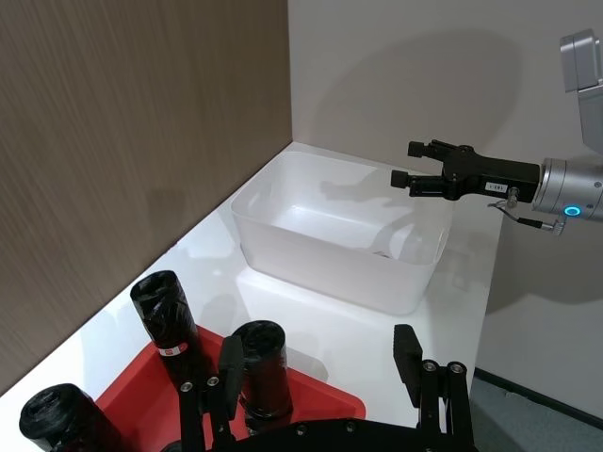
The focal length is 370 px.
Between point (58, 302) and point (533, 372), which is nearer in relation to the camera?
point (58, 302)

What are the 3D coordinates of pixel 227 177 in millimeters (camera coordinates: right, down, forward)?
(-149, -84, 733)

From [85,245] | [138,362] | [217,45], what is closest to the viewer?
[138,362]

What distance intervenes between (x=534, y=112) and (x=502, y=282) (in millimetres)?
413

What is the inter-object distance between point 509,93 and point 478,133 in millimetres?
88

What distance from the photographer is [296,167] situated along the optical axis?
665 mm

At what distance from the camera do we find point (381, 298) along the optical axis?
1.650 feet

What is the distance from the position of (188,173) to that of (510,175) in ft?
1.573

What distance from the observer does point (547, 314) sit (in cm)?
86.0

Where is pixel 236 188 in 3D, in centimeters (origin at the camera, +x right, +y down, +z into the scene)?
(-13.8, -6.6, 77.6)

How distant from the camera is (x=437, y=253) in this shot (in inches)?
19.20

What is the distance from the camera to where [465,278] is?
1.889 ft

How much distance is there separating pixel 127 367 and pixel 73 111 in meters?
0.295

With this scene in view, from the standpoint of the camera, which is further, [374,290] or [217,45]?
[217,45]

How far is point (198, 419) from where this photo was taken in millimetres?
147

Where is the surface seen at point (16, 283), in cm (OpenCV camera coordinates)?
(-33.0, 7.3, 42.3)

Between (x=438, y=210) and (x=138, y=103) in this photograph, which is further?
(x=438, y=210)

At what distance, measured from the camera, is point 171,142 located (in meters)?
0.574

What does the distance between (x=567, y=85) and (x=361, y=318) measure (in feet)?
1.167

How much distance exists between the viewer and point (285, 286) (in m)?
0.568

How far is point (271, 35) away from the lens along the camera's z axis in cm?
72.0

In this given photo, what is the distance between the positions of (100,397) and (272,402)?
178 mm

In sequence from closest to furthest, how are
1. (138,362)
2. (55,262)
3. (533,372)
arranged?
1. (138,362)
2. (55,262)
3. (533,372)
